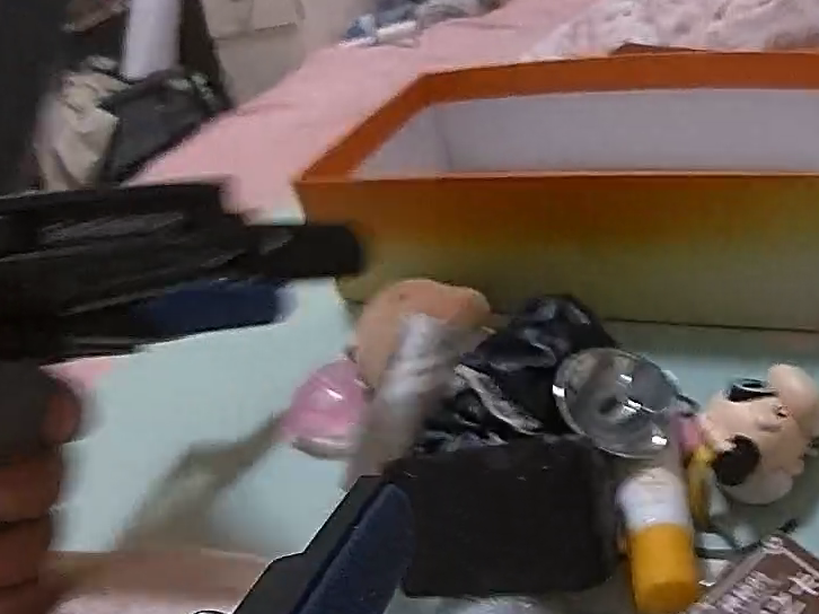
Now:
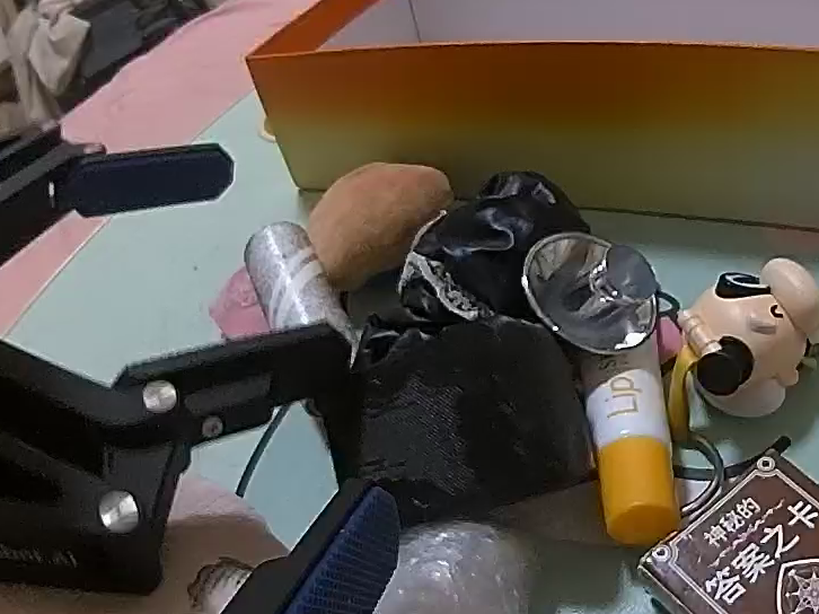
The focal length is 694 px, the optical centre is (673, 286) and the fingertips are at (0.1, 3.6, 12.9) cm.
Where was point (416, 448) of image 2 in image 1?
[462, 530]
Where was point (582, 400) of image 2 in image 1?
[613, 492]
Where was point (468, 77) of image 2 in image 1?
[497, 201]
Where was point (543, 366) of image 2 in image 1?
[577, 460]
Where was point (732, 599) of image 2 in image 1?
out of view
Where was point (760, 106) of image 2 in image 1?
[764, 219]
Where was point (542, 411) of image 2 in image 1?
[575, 497]
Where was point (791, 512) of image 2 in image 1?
[797, 583]
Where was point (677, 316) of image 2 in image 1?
[695, 418]
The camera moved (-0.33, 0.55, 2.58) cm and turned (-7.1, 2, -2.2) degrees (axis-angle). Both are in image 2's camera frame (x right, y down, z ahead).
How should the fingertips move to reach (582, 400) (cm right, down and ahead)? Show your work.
Match in image 1: (613, 492)
Lens distortion: small
Corrected for the turn = (613, 492) rotated by (7.1, -2, 2.2) degrees = (584, 399)
Parallax in x = 584 − 582 = 2 px, too small to triangulate
Depth by eye ≈ 16.9 cm
Right of the camera = (x − centre x) × depth ÷ focal length = (582 − 673) × 16.9 ÷ 694 = -2.2 cm
Down from the camera = (y − centre y) × depth ÷ focal length = (400 − 286) × 16.9 ÷ 694 = 2.8 cm
Offset = (right, down, depth) − fingertips = (-2.2, 2.8, 16.9) − (0.1, 3.6, 12.9) = (-2.3, -0.8, 4.0) cm
Is that point where the fingertips would close? no
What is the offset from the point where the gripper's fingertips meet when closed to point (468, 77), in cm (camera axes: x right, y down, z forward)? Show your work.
Match in image 1: (497, 201)
Lens distortion: too large to triangulate
Depth by eye ≈ 21.4 cm
Right of the camera ≈ -6.7 cm
Down from the camera ≈ -6.9 cm
Offset = (right, down, depth) − fingertips = (-6.7, -6.9, 21.4) − (0.1, 3.6, 12.9) = (-6.8, -10.5, 8.5) cm
Is that point where the fingertips would close? no
